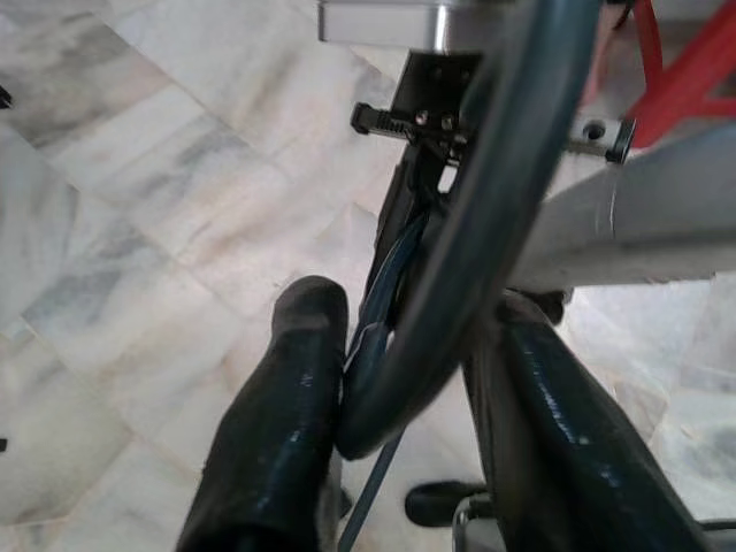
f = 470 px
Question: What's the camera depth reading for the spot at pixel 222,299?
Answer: About 881 millimetres from the camera.

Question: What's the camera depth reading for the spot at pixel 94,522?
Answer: About 781 millimetres from the camera.

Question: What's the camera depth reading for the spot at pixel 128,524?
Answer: About 780 millimetres from the camera.

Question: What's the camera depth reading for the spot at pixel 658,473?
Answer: About 61 millimetres from the camera.

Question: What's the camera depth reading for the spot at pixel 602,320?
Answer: About 844 millimetres from the camera.

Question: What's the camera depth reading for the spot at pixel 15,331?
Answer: About 867 millimetres from the camera.

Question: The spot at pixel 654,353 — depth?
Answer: Estimated at 826 millimetres.

